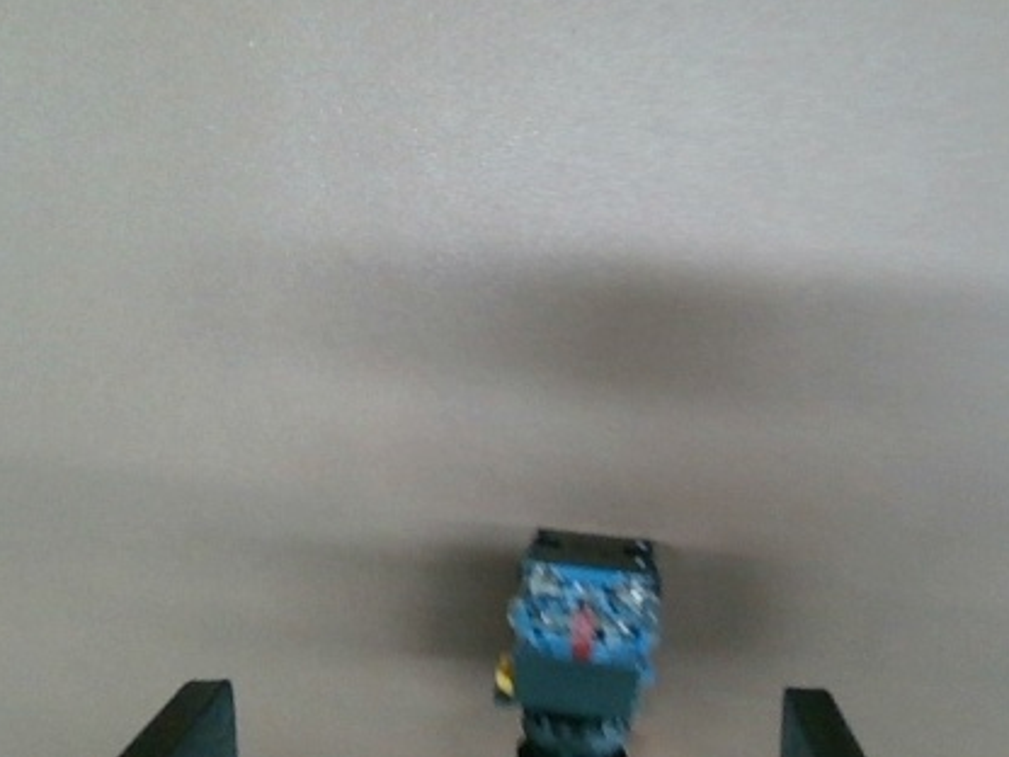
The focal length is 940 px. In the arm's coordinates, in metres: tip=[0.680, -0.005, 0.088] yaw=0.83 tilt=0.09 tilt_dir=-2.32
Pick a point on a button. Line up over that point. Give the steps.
Button: at (578, 697)
Where the gripper would land: (553, 591)
Offset right in the image ~ 0.007 m
Offset up in the image ~ -0.025 m
Image right, in the arm's axes = (cos(yaw), sin(yaw)) = (cos(0.83), sin(0.83)) = (0.675, 0.738)
Image up, in the arm's axes = (-sin(yaw), cos(yaw)) = (-0.738, 0.675)
Move = offset right * image right + offset up * image up = 0.007 * (0.675, 0.738) + (-0.025) * (-0.738, 0.675) = (0.023, -0.012) m
New position = tip + move = (0.680, -0.005) + (0.023, -0.012) = (0.703, -0.017) m
Length of the move = sqrt(0.023**2 + (-0.012)**2) = 0.026 m
Lined up already (within 0.02 m)? 0.026 >= 0.02, so no
